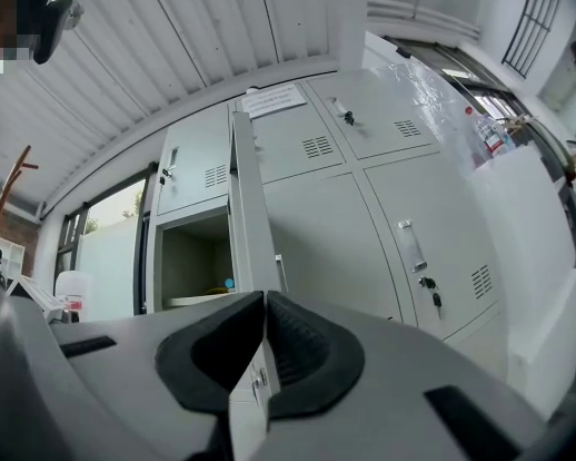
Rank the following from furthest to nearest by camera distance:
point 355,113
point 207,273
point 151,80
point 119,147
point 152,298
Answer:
1. point 119,147
2. point 151,80
3. point 207,273
4. point 355,113
5. point 152,298

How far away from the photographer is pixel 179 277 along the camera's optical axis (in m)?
0.476

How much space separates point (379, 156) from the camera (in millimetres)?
382

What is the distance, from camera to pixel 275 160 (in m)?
0.411

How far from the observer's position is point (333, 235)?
1.130ft

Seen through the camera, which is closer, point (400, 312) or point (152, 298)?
point (400, 312)

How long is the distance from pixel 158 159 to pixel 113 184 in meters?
0.882

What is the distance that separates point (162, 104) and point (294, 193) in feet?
6.097

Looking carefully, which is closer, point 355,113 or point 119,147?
point 355,113

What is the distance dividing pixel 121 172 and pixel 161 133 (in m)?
0.847

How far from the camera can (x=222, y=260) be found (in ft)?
2.533

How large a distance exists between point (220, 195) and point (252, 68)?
5.134ft

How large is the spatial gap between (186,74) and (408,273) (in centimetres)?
196.7

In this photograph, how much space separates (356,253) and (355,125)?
0.358 m

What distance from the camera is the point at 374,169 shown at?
37.4cm

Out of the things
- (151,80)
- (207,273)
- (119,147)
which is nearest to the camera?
(207,273)

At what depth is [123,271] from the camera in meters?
1.193

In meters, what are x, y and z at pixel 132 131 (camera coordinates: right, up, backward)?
(-1.605, 0.995, -1.120)

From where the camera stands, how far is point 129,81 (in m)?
0.747

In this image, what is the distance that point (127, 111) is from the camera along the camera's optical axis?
98.9 cm

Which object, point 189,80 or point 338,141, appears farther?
point 189,80

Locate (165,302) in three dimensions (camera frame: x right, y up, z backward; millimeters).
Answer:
(-331, -211, -381)

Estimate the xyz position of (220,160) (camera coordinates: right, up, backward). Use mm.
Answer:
(-194, 201, -436)
